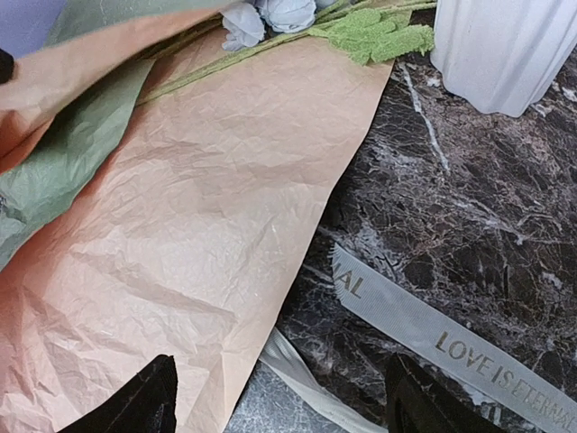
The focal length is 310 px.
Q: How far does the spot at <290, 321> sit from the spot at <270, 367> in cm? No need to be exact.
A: 3 cm
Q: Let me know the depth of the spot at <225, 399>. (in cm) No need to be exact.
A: 15 cm
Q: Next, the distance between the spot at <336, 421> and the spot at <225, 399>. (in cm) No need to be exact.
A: 6 cm
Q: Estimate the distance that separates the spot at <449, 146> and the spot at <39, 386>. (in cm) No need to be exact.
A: 32 cm
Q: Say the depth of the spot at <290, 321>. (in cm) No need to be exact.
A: 15 cm
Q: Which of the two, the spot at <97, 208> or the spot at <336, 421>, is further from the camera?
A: The spot at <97, 208>
